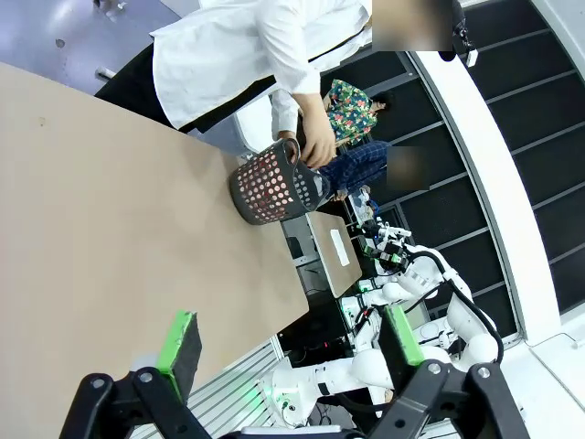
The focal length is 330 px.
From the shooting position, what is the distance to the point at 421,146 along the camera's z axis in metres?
4.442

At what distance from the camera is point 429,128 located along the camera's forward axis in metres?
4.418

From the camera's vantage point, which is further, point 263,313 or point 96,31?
point 96,31

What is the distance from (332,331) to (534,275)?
3335 millimetres

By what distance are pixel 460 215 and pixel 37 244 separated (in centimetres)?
473.1

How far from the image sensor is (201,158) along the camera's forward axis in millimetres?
890

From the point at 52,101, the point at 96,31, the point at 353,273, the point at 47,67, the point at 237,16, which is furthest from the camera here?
the point at 353,273

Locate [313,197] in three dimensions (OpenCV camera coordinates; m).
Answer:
(0.070, -0.090, 1.069)

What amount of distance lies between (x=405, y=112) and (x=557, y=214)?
8.800ft

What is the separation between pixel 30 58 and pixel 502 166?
4.995 meters

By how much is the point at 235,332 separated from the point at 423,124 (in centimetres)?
460.1

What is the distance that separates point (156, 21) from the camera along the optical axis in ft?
8.903

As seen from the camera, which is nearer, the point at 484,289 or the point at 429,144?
the point at 484,289

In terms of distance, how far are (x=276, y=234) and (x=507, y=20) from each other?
208.43 inches

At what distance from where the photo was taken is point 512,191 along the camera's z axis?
3745 mm

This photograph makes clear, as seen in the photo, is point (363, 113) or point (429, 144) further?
point (429, 144)

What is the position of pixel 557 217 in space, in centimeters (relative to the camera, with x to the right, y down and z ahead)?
(359.5, -10.4, 346.8)

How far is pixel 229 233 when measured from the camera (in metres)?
0.889

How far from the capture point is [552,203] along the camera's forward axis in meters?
3.500

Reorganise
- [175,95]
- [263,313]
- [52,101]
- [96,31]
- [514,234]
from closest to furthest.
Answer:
[52,101], [175,95], [263,313], [96,31], [514,234]

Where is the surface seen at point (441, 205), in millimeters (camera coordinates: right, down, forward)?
(2123, -276, 4354)

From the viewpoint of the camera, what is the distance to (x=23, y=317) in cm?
30.9

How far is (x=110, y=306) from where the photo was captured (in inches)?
17.87
